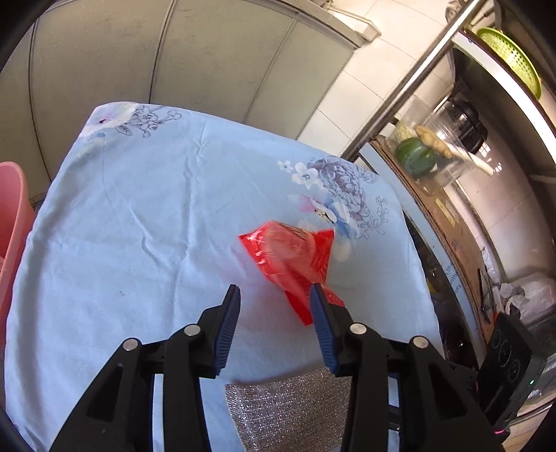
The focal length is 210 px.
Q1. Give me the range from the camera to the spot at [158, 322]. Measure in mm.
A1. 126 millimeters or so.

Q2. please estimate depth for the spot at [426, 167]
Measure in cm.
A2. Its depth is about 37.1 centimeters.

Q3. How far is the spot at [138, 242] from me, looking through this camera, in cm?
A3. 14.7 centimeters or so.

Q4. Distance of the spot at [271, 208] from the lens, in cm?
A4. The camera is 22.8 centimeters from the spot at [271, 208].

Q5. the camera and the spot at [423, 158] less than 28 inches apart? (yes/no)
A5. yes

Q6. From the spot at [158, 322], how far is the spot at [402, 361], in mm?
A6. 147 millimeters or so.

